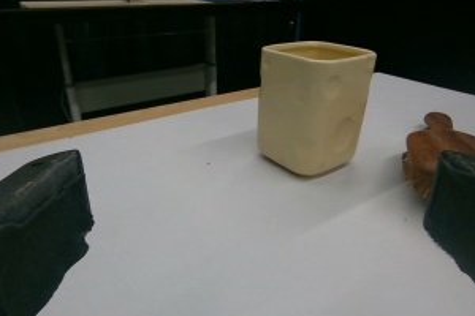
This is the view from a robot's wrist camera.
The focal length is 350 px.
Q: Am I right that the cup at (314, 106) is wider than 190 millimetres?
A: Nope.
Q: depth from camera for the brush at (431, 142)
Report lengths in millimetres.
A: 301 millimetres.
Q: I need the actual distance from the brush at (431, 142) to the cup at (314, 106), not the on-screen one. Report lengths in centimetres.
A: 11.2 centimetres.
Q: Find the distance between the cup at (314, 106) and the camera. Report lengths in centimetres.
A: 28.6 centimetres.
